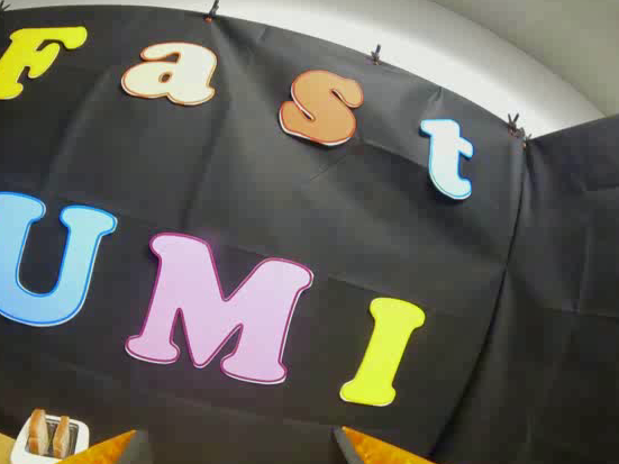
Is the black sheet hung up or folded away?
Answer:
The black sheet is hung up and spread out.
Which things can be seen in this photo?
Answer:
Colourful letters, black sheet, toaster with bread, orange gripper tips
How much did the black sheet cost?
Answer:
The photo can't tell us what the black sheet cost.
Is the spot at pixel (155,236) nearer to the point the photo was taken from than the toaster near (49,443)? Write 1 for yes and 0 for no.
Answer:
0
